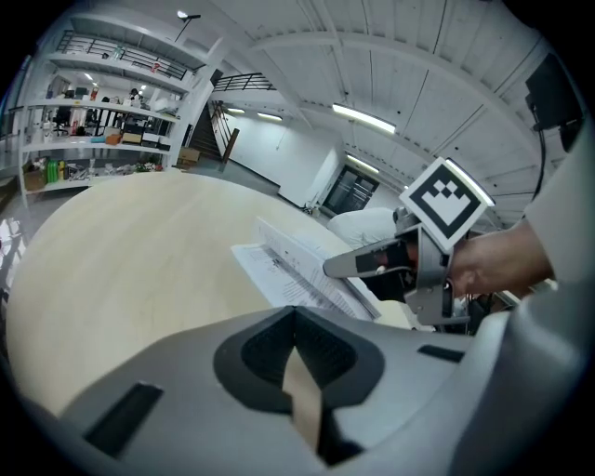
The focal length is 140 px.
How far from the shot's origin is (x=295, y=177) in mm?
4682

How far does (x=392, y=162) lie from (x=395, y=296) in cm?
508.7

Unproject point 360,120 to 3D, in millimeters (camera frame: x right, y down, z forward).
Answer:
(1421, -2574, 2367)

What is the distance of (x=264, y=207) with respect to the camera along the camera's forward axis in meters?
0.571

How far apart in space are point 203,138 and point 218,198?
5616 mm

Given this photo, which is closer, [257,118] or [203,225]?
[203,225]

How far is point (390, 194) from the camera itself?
4.727 meters

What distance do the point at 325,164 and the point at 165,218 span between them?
16.229ft

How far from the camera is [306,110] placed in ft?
9.473

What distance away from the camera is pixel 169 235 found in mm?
199

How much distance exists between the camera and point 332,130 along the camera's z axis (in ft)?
12.479

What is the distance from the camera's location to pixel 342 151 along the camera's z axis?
4.648 m

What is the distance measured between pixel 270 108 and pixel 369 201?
5.136m

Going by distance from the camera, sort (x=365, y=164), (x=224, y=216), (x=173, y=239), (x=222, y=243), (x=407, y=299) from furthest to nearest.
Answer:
(x=365, y=164)
(x=224, y=216)
(x=222, y=243)
(x=173, y=239)
(x=407, y=299)

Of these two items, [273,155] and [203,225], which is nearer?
[203,225]

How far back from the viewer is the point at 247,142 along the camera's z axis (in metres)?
5.190

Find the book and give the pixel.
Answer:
(284,264)

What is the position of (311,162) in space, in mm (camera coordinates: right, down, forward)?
(556, -2529, 4328)
